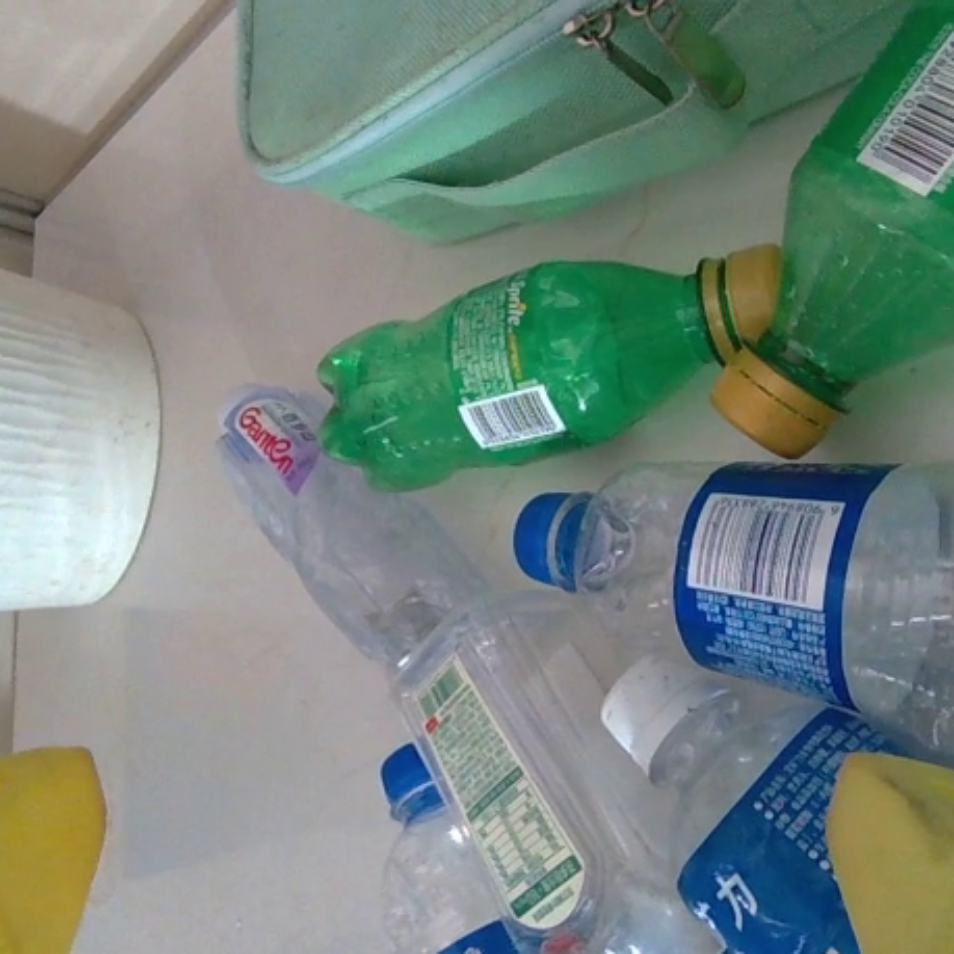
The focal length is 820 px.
With respect to the yellow cap located at x=757, y=400, the mint-green zip case located at x=456, y=119 is positioned to the left in the frame.
In this shot, the vertical image direction of the yellow cap located at x=757, y=400 with respect to the mint-green zip case located at x=456, y=119 is down.
